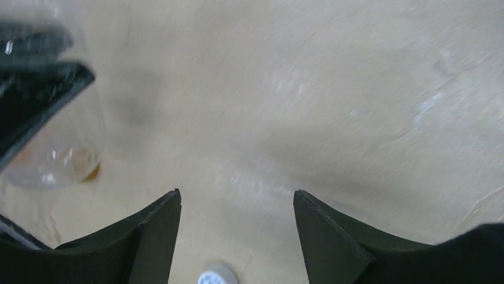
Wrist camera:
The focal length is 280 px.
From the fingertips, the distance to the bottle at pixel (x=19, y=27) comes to 13.1 cm.
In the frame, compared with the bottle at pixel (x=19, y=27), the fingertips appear lower.
